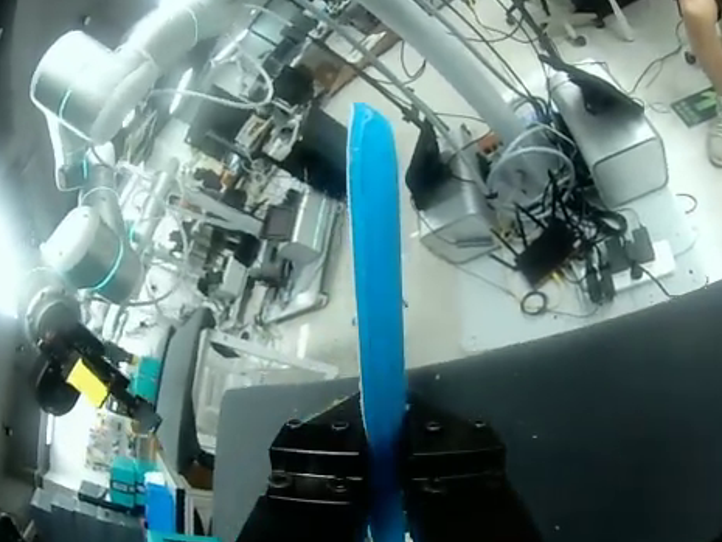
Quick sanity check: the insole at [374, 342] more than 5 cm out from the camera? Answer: Yes.
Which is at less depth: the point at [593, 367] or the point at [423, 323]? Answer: The point at [593, 367].
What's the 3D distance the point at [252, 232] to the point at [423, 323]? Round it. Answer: 136 cm.
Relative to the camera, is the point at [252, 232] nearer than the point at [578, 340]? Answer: No.
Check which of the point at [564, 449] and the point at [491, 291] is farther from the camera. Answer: The point at [491, 291].
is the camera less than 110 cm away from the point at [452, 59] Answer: Yes.
